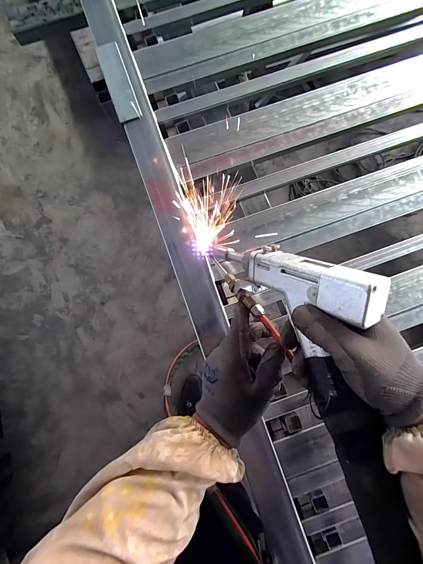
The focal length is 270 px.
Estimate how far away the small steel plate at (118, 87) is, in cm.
42.6
